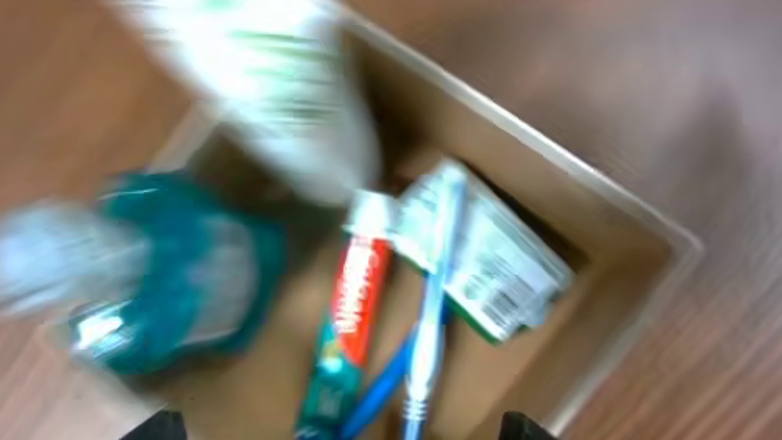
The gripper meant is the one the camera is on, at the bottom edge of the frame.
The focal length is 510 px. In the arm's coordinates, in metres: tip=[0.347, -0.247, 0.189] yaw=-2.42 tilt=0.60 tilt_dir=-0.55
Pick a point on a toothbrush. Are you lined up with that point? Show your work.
Toothbrush: pixel (425, 334)
Spot straight below the gripper: (408, 360)
Gap right in the picture ≈ 0.009 m
Gap up in the picture ≈ 0.013 m
Picture right, in the arm's axes = (cos(yaw), sin(yaw)) = (cos(-2.42), sin(-2.42)) = (-0.751, -0.661)
Picture up, in the arm's axes = (-sin(yaw), cos(yaw)) = (0.661, -0.751)
Move = gap right · picture right + gap up · picture up = 0.009 · (-0.751, -0.661) + 0.013 · (0.661, -0.751) = (0.002, -0.016) m
Target = tip + move = (0.347, -0.247) + (0.002, -0.016) = (0.349, -0.263) m
Length of the move = √(0.002² + (-0.016)²) = 0.016 m
Lined up (within 0.02 m)? 0.016 < 0.02, so yes
